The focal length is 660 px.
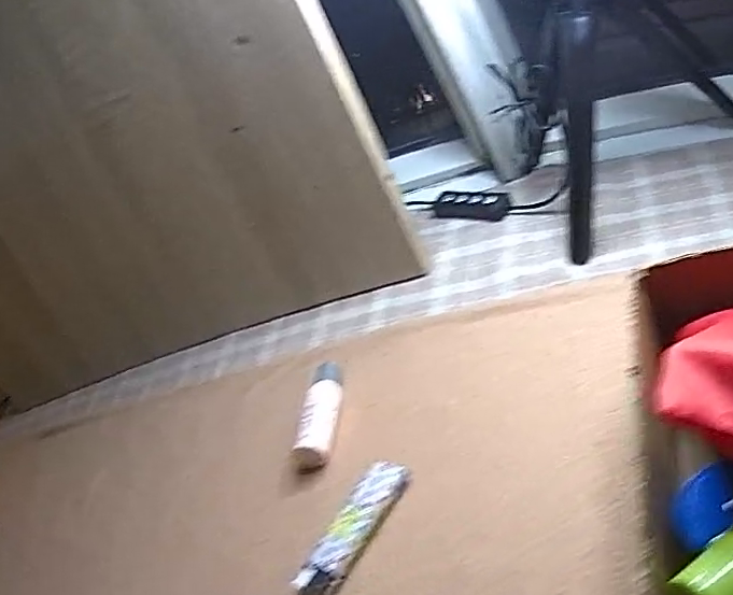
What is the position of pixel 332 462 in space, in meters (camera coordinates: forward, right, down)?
(0.380, -0.021, 0.095)

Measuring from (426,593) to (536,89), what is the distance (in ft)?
1.100

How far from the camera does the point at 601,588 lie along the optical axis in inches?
9.49

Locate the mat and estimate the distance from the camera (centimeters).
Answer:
(494, 584), 26.8 centimeters

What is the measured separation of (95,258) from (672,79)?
503 mm

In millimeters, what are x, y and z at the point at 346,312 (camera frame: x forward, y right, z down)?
(496, -15, 11)

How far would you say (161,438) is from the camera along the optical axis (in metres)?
0.502

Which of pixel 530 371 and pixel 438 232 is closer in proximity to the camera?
pixel 530 371

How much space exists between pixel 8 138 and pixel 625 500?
22.00 inches

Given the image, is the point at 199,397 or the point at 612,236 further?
the point at 199,397

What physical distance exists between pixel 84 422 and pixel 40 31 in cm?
36.1

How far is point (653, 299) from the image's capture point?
0.923 ft

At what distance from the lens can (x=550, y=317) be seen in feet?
1.236

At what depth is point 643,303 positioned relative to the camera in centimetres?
27.3

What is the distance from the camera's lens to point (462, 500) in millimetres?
312

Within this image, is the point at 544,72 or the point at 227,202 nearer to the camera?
the point at 544,72

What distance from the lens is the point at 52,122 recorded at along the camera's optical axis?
499mm

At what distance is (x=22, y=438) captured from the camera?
2.231ft
